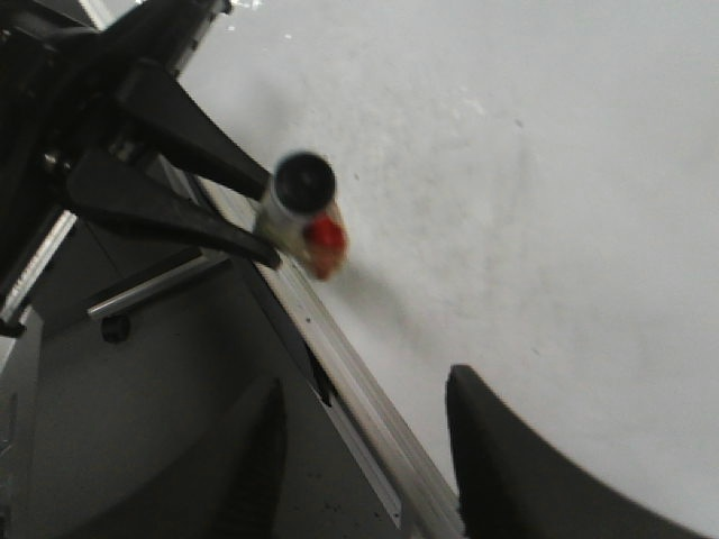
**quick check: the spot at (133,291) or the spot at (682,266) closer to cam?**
the spot at (682,266)

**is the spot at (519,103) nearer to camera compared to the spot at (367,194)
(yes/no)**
yes

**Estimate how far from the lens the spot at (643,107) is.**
0.190 meters

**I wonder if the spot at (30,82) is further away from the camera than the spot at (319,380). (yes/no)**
no

